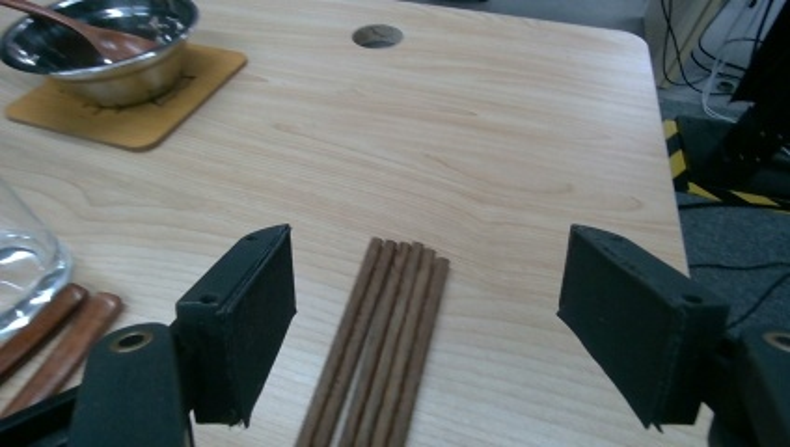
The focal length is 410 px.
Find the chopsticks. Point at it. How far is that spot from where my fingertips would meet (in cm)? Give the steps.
Where the fingertips would meet: pixel (425, 246), depth: about 11.2 cm
Chopsticks: pixel (377, 343), depth: about 18.9 cm
Forward = object depth - fingertip depth = 18.9 - 11.2 = 7.7 cm
Right of the fingertips: about -1.6 cm
Down from the fingertips: about 5.0 cm
Distance = sqrt(forward^2 + right^2 + down^2) = sqrt(7.7^2 + (-1.6)^2 + 5.0^2) = 9.3 cm
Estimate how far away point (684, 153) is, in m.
1.129
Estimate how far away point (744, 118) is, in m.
1.078
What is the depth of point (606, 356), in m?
0.083
